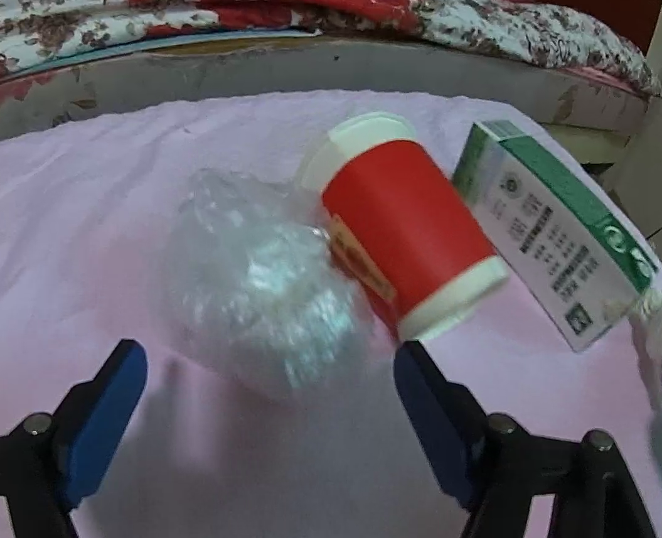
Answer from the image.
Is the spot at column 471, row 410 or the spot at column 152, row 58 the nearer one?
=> spot at column 471, row 410
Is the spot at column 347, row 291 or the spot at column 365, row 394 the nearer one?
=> spot at column 347, row 291
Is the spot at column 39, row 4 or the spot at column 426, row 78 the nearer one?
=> spot at column 39, row 4
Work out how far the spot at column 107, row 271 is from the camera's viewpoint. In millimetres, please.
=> 160
